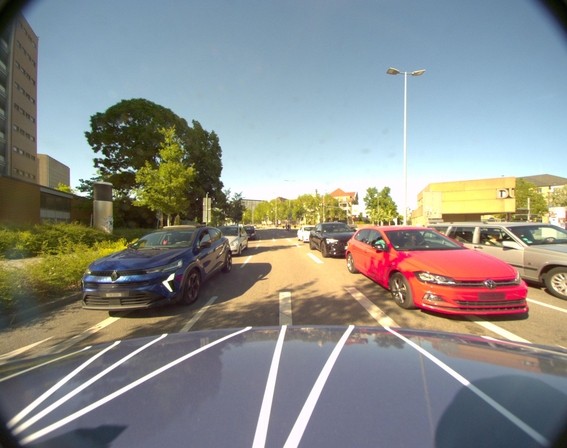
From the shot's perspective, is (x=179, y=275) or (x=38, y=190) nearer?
(x=179, y=275)

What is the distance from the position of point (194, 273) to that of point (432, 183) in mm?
36364

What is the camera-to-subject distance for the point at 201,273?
4567 mm

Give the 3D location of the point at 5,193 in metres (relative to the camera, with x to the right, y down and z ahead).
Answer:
(-19.97, -2.36, 14.25)

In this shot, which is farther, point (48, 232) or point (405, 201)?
point (405, 201)

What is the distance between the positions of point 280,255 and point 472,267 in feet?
27.2

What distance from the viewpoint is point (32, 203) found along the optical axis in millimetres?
16727

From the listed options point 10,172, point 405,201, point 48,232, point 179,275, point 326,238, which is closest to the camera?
point 179,275

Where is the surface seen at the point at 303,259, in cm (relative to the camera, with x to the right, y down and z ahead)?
(92, 159, 944)

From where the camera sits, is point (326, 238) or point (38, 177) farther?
point (38, 177)

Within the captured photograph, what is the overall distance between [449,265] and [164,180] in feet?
35.8

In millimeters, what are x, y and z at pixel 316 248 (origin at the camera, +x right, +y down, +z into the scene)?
(1630, 1153, 10164)

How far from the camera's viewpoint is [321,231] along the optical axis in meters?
10.3

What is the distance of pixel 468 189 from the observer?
28.3m

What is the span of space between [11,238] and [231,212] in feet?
44.9

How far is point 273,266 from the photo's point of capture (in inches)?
316

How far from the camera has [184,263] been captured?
12.8 ft

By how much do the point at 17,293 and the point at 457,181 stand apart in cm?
3990

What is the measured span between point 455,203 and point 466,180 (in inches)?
136

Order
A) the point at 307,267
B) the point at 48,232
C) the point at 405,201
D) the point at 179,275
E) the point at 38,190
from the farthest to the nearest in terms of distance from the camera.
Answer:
the point at 38,190 > the point at 405,201 > the point at 48,232 > the point at 307,267 > the point at 179,275

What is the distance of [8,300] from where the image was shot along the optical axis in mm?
3627

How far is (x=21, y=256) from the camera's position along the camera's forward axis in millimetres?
8742

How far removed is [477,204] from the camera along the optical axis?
27914mm
